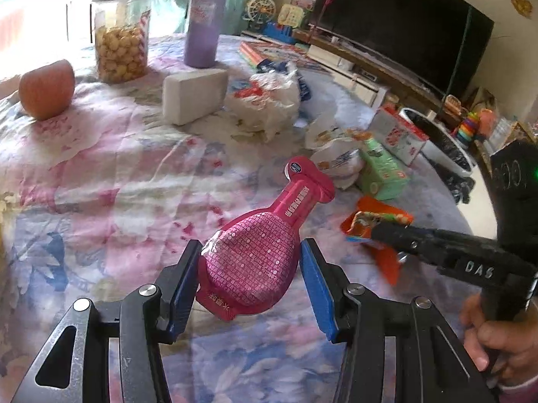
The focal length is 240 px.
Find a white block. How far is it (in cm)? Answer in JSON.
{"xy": [193, 94], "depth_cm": 24.7}
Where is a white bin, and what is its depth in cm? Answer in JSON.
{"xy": [437, 140], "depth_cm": 43.5}
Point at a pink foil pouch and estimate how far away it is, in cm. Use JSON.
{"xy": [260, 248], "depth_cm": 10.9}
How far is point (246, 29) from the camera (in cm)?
155.2
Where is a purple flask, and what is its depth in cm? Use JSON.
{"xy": [205, 18], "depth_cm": 32.4}
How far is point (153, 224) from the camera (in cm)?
18.3
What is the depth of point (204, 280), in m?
0.101
